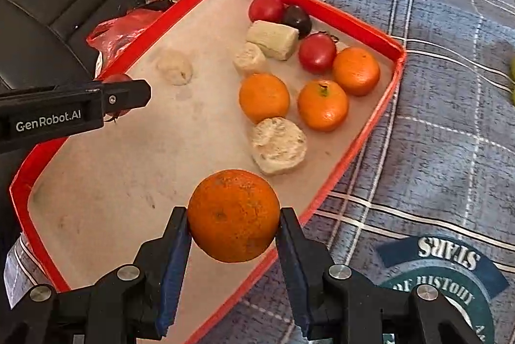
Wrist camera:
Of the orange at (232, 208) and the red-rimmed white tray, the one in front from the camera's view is the orange.
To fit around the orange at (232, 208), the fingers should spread 3 cm.
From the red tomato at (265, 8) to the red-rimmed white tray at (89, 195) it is 22 cm.
